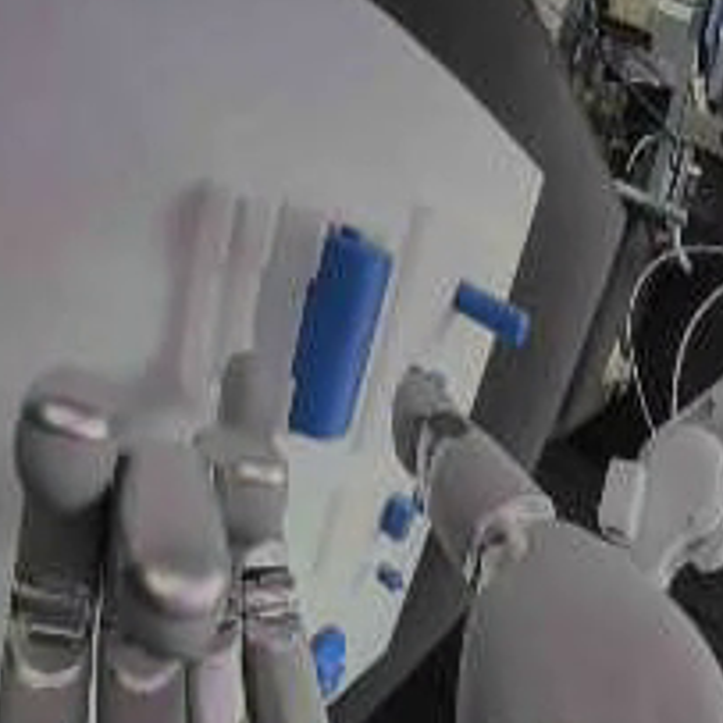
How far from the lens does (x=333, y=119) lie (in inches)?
6.61

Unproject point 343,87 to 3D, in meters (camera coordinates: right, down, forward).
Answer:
(-0.006, -0.081, 0.167)

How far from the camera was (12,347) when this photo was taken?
0.339 ft

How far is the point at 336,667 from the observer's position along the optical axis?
0.30m

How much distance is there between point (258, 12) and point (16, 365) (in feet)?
0.35

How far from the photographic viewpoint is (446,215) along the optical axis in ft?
0.81

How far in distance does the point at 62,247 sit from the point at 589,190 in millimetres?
462

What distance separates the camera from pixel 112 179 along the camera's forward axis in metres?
0.11

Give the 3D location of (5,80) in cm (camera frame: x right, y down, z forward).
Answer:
(-7.8, -5.6, 8.6)

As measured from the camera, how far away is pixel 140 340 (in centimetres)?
13.5

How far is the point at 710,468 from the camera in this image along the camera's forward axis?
0.34 m

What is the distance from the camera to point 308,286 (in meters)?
0.18

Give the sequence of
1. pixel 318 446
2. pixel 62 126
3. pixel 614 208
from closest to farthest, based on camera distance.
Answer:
1. pixel 62 126
2. pixel 318 446
3. pixel 614 208

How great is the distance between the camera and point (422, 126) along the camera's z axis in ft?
0.69

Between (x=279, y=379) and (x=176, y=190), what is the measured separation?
7.7cm

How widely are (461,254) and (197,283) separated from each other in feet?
0.55

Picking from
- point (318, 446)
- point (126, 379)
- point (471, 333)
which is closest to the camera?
point (126, 379)

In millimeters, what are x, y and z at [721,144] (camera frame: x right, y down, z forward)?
(867, -465, 964)

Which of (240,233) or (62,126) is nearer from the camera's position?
(62,126)

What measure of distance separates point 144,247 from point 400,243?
0.12 metres

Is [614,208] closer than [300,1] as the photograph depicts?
No

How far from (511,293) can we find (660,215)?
100.8cm
